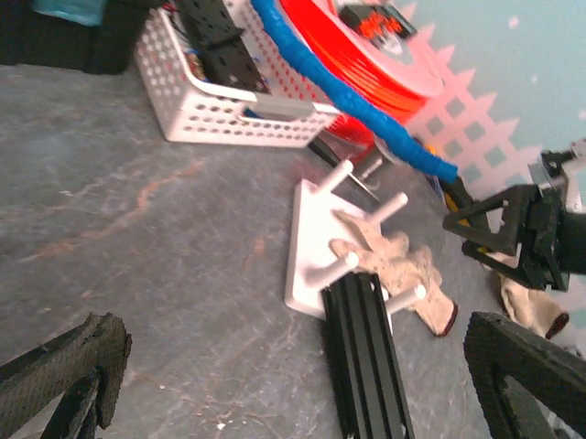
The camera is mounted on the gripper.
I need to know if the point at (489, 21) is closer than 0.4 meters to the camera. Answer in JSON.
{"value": false}
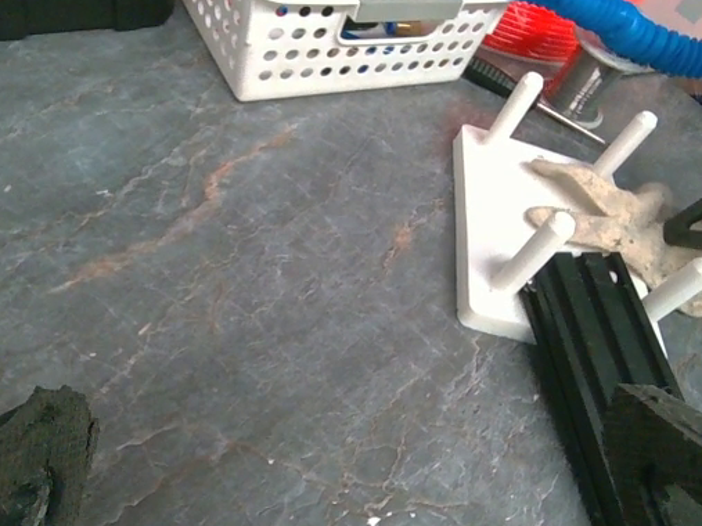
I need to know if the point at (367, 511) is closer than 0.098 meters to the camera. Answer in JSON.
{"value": false}
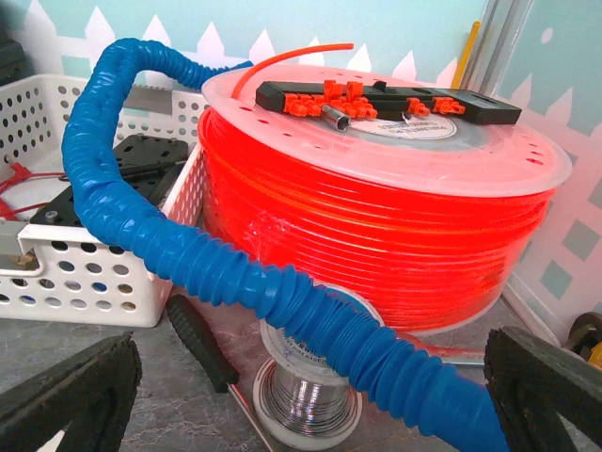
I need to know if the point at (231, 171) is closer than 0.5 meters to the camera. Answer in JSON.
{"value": true}
